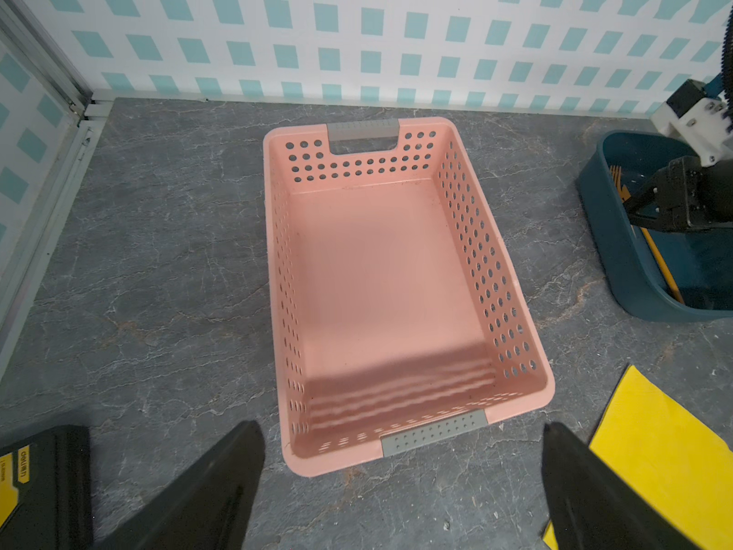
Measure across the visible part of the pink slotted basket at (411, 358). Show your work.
Actual size ≈ 29.9 cm
Opposite edges: (393, 120), (420, 445)
Apparent size = sqrt((420 - 393)^2 + (445 - 120)^2) = 326 px
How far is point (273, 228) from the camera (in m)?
0.271
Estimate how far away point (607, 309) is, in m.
0.378
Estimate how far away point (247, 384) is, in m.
0.293
